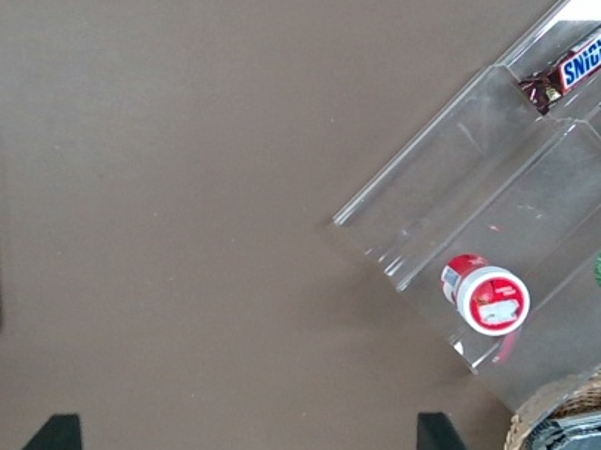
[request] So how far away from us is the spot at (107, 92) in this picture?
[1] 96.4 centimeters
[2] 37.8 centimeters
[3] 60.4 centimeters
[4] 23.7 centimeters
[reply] 3
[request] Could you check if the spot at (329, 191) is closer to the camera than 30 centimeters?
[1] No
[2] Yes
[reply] 1
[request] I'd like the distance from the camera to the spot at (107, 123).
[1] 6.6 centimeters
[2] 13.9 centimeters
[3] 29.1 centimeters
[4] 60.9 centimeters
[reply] 4
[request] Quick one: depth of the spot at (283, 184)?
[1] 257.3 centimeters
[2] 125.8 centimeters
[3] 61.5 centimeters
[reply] 3
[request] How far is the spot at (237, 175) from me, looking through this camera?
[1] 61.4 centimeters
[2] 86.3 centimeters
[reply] 1
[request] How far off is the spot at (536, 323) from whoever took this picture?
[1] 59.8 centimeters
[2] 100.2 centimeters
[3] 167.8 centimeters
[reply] 1
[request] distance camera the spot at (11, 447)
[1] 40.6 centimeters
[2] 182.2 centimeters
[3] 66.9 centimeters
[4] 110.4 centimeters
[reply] 3
